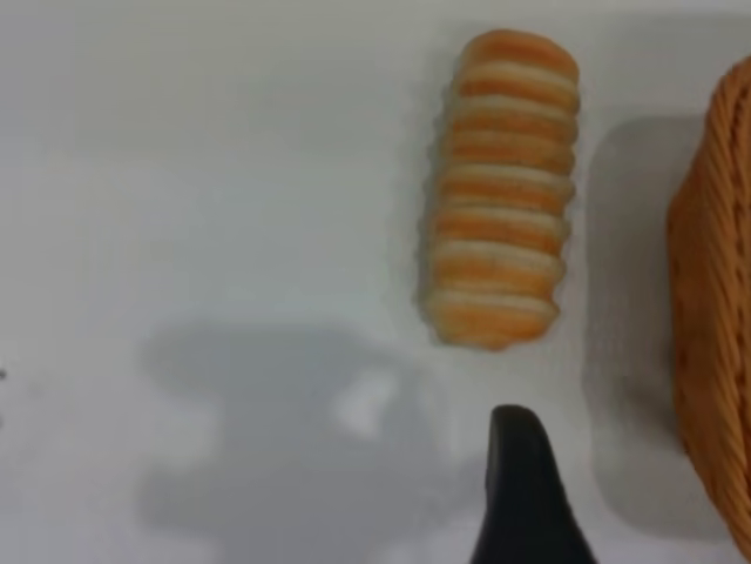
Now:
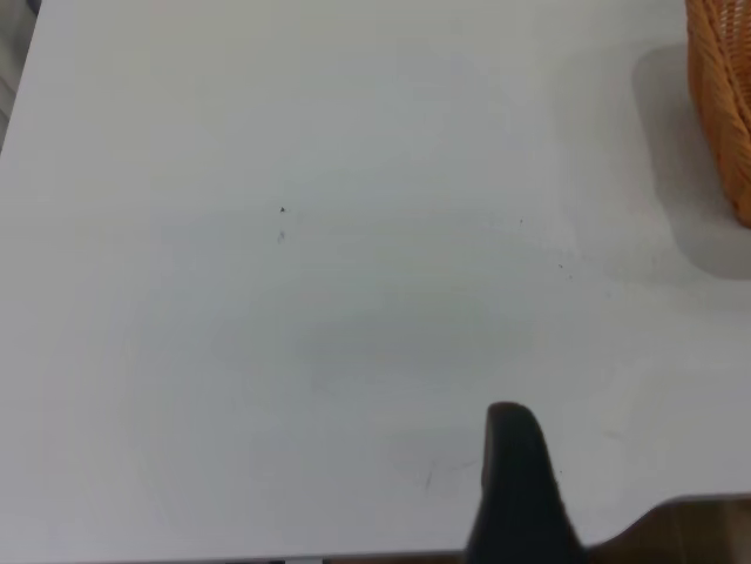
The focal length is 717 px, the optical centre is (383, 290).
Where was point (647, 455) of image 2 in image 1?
out of view
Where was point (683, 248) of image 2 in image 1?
[602, 479]
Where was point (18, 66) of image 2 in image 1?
out of view
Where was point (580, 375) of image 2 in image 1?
out of view
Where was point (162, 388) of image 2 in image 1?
out of view
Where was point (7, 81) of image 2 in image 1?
out of view
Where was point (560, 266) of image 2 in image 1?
[432, 498]
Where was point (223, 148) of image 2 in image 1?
out of view
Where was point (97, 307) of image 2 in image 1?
out of view
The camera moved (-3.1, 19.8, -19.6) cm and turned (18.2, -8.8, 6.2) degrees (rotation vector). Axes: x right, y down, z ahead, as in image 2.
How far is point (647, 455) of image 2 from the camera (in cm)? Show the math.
In image 1: out of view, so can't triangulate
Estimated depth ≈ 41.0 cm
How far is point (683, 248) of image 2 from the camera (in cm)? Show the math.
In image 1: (602, 479)
Lens distortion: small
Without the rotation = (602, 479) rotated by (-18.2, 8.8, -6.2) degrees = (814, 741)
Parallax in y = 741 − 248 = 493 px
Pixels from centre = 741 − 290 = 451 px
Depth = (focal length × move down − pixels from centre × move ahead) ÷ parallax = (717 × 19.8 − 451 × (-19.6)) ÷ 493 = (14196.6 − (-8839.6)) ÷ 493 = 23036.2 ÷ 493 = 46.7 cm
